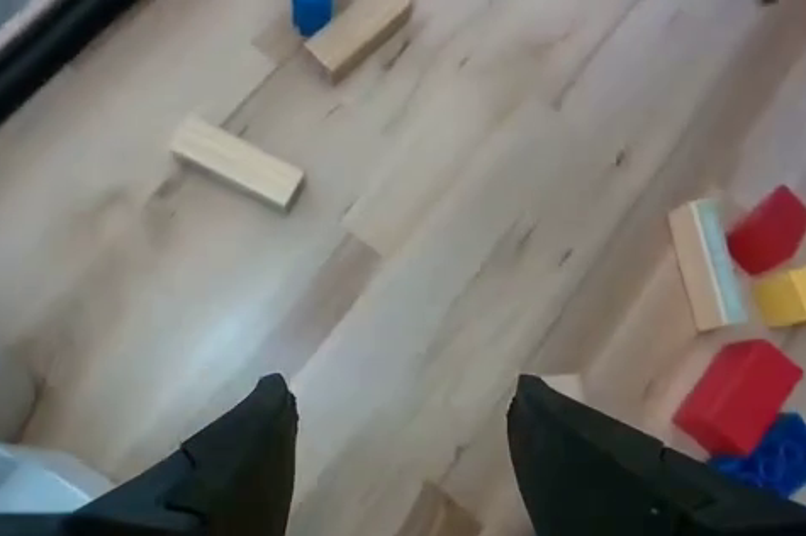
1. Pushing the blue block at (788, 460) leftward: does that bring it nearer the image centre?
Yes
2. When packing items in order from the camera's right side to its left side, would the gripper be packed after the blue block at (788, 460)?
Yes
